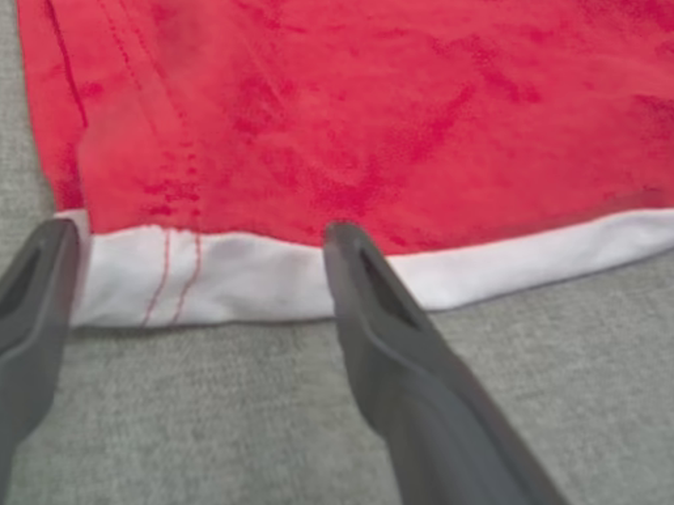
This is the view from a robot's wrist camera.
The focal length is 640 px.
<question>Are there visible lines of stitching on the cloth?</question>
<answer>Yes, lines of stitching run down the cloth near its left side.</answer>
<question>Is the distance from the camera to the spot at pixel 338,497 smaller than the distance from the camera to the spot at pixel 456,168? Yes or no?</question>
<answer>Yes.</answer>
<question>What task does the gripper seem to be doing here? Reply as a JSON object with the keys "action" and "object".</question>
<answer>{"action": "grasping or adjusting the edge", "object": "red cloth with a white border"}</answer>
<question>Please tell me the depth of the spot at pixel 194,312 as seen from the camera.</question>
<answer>109 mm.</answer>
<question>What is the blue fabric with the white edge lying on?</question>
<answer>The fabric is red, not blue; it lies on a grey woven-looking surface.</answer>
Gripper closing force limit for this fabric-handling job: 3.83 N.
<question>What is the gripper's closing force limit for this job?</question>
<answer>The closing force limit is 3.83 N.</answer>
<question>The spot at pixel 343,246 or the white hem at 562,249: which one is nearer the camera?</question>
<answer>The spot at pixel 343,246.</answer>
